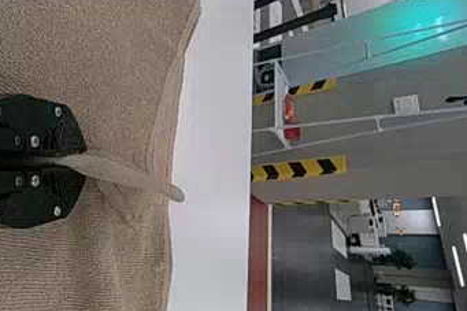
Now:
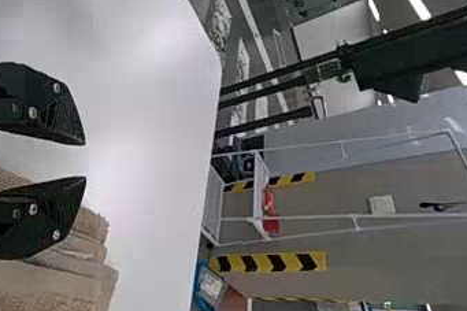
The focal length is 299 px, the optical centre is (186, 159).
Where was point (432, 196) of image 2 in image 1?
[459, 91]
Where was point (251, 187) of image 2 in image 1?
[270, 98]
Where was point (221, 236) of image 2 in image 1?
hidden
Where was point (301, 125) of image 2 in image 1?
[318, 29]
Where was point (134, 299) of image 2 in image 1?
[213, 173]
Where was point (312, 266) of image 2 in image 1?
[332, 169]
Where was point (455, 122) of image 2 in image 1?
out of view
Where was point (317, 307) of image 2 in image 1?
[330, 211]
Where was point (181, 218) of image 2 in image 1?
[237, 109]
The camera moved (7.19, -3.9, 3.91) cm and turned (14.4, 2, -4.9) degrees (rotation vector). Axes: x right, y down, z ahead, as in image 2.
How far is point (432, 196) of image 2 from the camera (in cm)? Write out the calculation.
Match in image 1: (459, 91)
Lens distortion: small
Corrected for the turn = (459, 91) rotated by (-14.4, -2, 4.9) degrees = (438, 190)
Shift in x = 438 − 432 = 6 px, too small to triangulate
Depth by eye ≈ 170.3 cm
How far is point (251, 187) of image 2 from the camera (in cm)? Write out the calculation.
Match in image 1: (270, 98)
Lens distortion: small
Corrected for the turn = (270, 98) rotated by (-14.4, -2, 4.9) degrees = (259, 181)
Shift in x = 259 − 251 = 8 px, too small to triangulate
Depth by eye ≈ 237.2 cm
